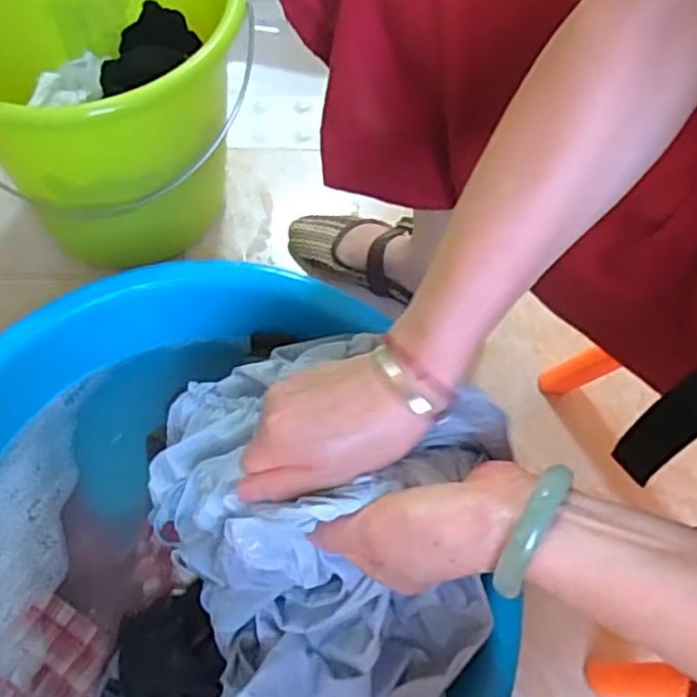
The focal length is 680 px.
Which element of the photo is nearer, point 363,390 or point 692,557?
point 692,557

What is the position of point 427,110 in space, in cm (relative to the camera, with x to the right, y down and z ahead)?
(6.1, -18.4, 51.8)

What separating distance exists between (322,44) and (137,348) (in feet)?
1.113

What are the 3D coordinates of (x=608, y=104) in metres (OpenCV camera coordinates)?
(0.113, -0.107, 0.301)

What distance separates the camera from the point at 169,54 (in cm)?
68.6

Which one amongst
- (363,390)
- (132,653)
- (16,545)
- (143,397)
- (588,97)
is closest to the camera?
(588,97)

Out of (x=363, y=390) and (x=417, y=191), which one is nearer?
(x=363, y=390)

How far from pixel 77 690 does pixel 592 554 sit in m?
0.456

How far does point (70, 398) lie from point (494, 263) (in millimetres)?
475

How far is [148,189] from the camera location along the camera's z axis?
0.670 m

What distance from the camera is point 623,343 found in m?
0.552

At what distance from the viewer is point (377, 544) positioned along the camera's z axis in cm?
35.9

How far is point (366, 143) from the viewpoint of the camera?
530 mm

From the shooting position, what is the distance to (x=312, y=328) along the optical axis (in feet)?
2.196

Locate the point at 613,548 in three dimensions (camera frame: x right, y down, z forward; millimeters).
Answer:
(113, 85, 314)

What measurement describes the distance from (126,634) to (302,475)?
0.285m

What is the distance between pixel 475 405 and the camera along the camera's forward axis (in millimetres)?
409

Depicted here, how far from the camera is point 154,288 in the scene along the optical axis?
62.2 centimetres

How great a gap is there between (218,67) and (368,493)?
411 mm

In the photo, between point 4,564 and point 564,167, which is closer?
point 564,167

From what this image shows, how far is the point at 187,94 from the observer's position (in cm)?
57.2

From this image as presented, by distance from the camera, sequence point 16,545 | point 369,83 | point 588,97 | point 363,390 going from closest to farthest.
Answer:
point 588,97 < point 363,390 < point 369,83 < point 16,545

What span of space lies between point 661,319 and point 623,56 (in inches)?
9.72
